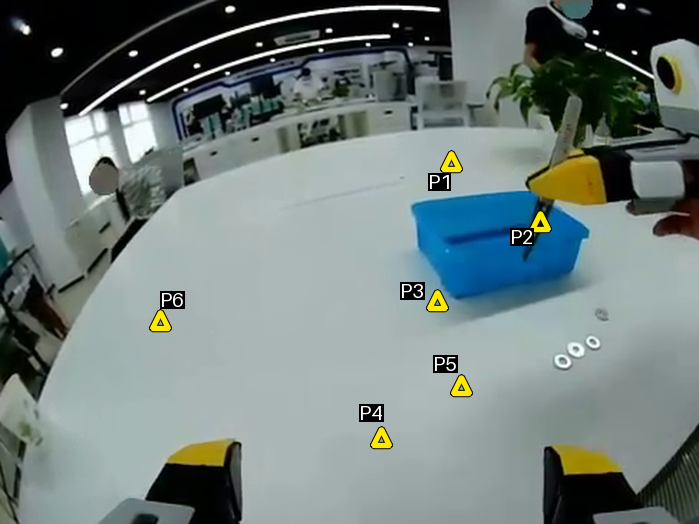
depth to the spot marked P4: 7 inches
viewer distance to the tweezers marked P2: 6 inches
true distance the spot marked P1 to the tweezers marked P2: 21 inches
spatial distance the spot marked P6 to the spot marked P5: 14 inches
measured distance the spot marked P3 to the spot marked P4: 5 inches
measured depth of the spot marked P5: 7 inches
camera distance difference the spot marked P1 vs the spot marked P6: 13 inches
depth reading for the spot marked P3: 11 inches
